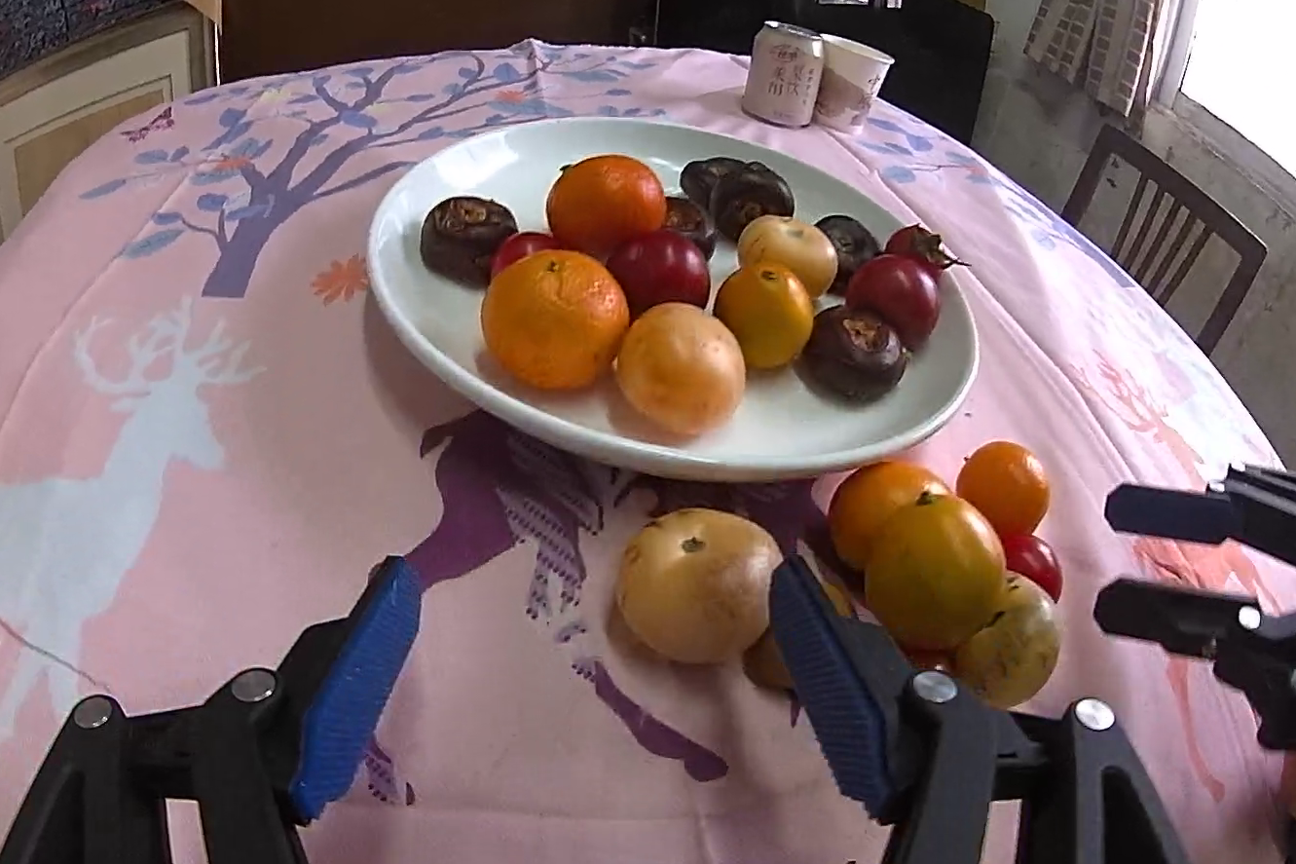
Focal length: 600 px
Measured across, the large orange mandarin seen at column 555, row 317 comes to 0.046 meters.
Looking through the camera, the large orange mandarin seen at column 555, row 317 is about 0.176 meters away.
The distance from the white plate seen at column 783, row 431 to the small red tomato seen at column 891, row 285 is 0.080 meters.
